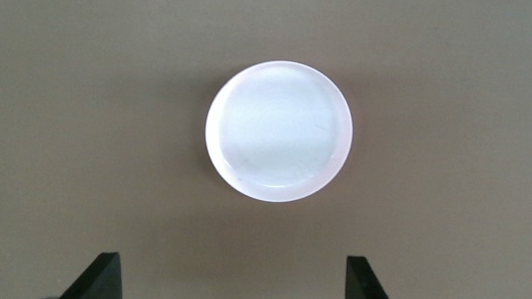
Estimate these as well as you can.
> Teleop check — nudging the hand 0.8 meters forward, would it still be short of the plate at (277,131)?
No.
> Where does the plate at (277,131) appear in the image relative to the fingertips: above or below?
Above.
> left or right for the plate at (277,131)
right
